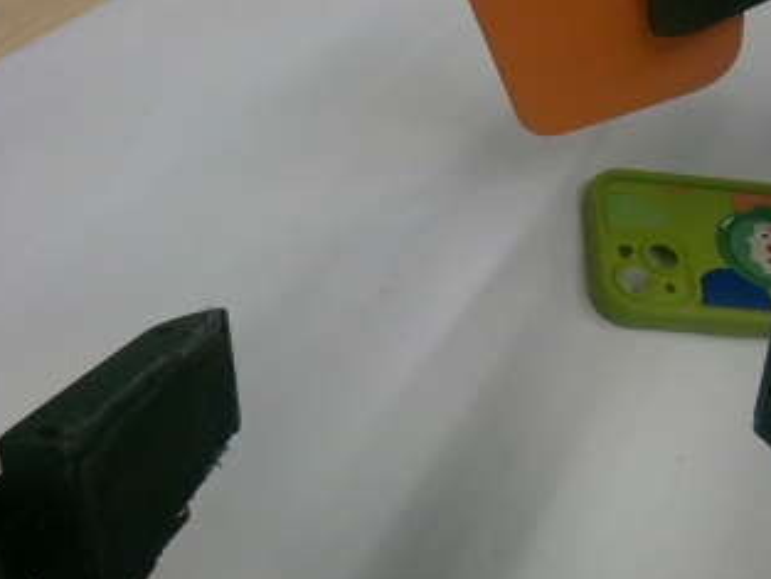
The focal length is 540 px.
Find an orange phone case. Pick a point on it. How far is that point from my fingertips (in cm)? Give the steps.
Where the fingertips would meet: pixel (493, 328), depth ≈ 11.4 cm
Orange phone case: pixel (604, 60), depth ≈ 17.1 cm
Forward = object depth - fingertip depth = 17.1 - 11.4 = 5.7 cm
Right of the fingertips ≈ 4.1 cm
Down from the fingertips ≈ -8.2 cm
Total distance = √(forward² + right² + down²) = √(5.7² + 4.1² + (-8.2)²) = 10.8 cm
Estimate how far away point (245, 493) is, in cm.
17.5
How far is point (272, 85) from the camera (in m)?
0.27
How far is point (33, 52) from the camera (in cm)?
27.6
